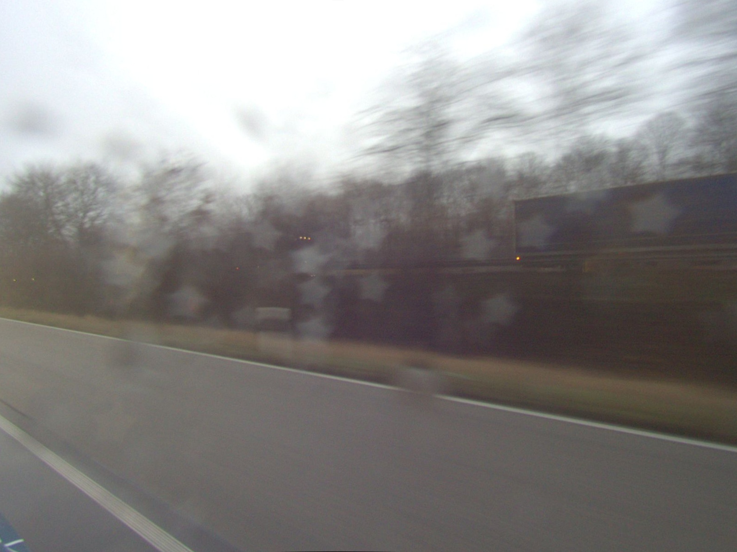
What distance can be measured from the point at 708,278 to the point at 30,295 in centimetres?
3596

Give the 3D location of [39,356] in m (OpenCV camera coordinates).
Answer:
(-6.88, 1.63, 9.22)

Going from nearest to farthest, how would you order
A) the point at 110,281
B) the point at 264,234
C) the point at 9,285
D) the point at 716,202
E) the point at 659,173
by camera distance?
the point at 716,202, the point at 659,173, the point at 264,234, the point at 110,281, the point at 9,285

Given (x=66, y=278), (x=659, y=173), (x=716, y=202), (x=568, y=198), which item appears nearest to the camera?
(x=716, y=202)

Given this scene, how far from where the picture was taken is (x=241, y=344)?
1087 centimetres

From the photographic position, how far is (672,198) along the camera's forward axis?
9538 millimetres

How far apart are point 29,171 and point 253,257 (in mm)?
33317

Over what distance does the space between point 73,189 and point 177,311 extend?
23926 millimetres

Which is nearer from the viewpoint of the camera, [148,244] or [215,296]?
[215,296]

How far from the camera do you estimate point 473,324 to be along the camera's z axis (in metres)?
10.8

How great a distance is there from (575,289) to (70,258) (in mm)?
27132

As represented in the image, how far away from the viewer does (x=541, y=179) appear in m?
12.3

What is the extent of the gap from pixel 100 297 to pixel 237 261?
11068mm

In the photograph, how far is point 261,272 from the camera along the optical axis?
1545 centimetres

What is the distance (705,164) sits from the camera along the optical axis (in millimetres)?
10195

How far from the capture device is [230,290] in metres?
16.3

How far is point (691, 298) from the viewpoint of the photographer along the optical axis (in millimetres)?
8501

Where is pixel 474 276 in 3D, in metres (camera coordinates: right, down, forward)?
(2.62, 0.00, 11.59)

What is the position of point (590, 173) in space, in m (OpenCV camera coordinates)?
(6.62, -2.98, 14.18)

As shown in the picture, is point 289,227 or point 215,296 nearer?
point 215,296

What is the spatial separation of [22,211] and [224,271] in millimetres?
33580

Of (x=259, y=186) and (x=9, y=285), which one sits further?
(x=9, y=285)

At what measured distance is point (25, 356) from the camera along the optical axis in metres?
9.10
